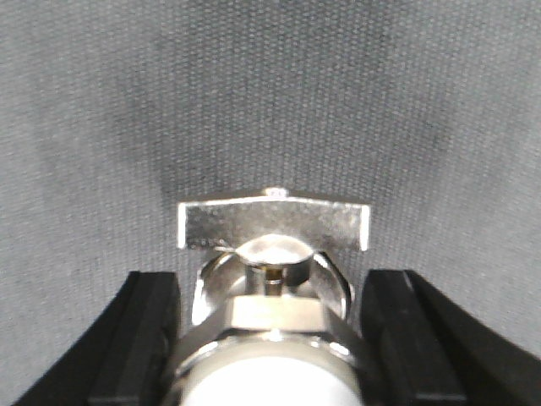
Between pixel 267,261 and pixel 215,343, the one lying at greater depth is pixel 267,261.
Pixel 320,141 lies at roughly 153 millimeters from the camera.
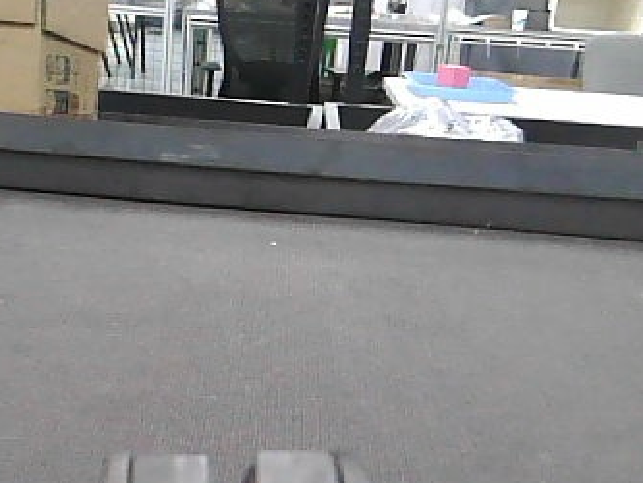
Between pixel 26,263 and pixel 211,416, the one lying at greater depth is pixel 26,263.
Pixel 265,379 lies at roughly 559 millimeters from the camera.
